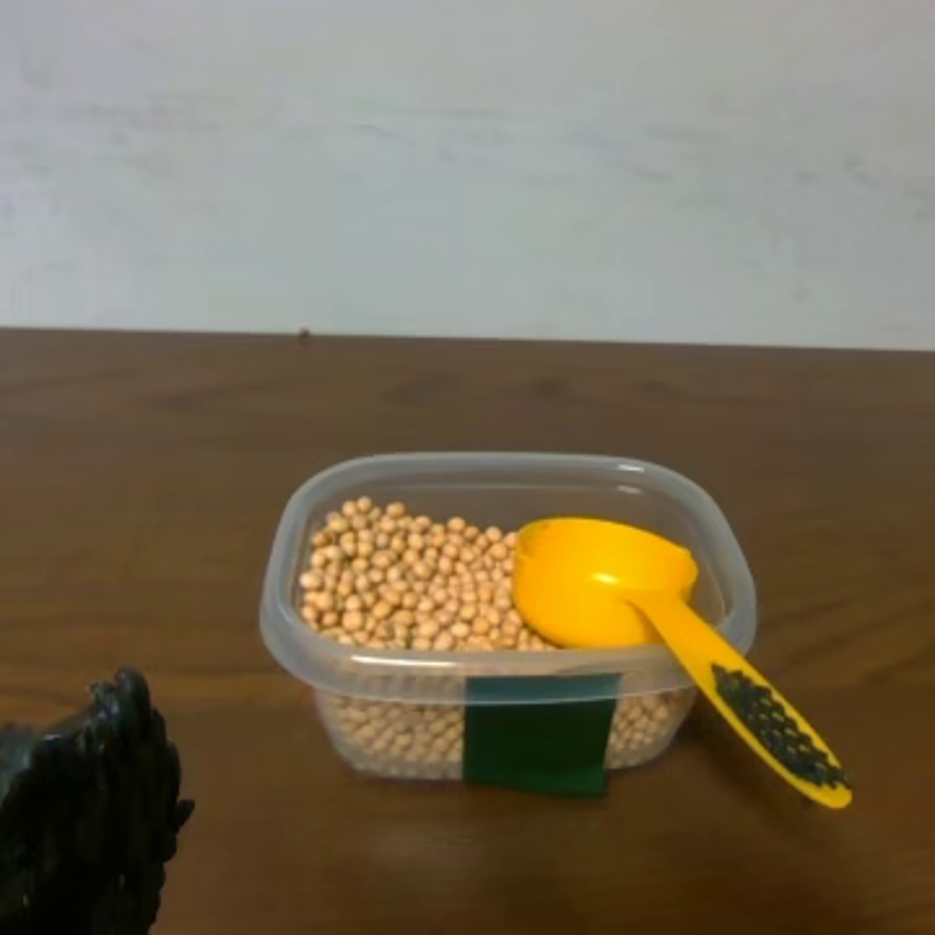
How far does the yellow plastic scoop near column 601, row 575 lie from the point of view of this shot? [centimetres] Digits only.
28.8
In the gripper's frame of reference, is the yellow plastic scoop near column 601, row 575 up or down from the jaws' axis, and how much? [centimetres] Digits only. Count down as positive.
8.3
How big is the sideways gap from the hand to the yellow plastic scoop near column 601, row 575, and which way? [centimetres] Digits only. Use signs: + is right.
0.8
